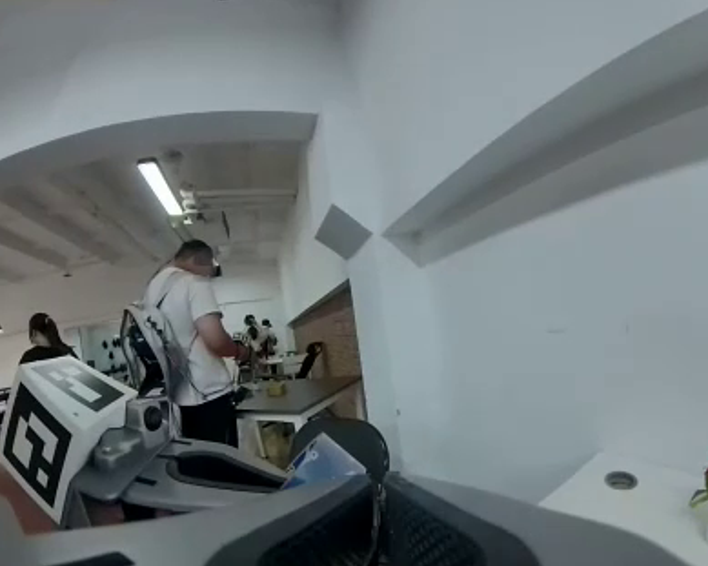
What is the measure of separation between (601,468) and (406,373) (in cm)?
74.1

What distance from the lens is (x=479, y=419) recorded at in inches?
31.67

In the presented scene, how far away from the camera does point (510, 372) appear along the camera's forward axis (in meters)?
0.69

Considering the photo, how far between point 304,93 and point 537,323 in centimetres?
136.4

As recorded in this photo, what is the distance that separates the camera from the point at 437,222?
3.271 ft

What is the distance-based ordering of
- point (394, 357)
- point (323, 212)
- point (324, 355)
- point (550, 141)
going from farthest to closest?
point (324, 355)
point (323, 212)
point (394, 357)
point (550, 141)

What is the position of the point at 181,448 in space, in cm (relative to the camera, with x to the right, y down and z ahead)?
(-13.3, 11.7, 16.5)

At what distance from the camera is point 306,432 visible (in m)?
0.95

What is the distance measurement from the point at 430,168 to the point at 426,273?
437mm

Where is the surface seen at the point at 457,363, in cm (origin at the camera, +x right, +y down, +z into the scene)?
(37.6, 28.2, 92.1)

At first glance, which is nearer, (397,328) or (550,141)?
(550,141)

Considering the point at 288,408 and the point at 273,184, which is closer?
the point at 288,408

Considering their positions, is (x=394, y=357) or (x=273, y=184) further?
(x=273, y=184)

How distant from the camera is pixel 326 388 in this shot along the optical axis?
1.75 m

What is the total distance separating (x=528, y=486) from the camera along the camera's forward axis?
0.58 metres

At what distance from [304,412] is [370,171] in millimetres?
1171

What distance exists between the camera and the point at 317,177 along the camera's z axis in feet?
4.28

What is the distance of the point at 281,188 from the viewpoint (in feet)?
10.53

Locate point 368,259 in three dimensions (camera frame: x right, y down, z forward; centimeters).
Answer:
(6.1, -10.2, 119.0)

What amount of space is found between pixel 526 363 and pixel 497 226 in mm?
391

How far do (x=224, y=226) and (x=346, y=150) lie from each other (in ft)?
10.54

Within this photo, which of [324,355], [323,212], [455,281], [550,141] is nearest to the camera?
[550,141]

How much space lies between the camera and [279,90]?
1.20 metres
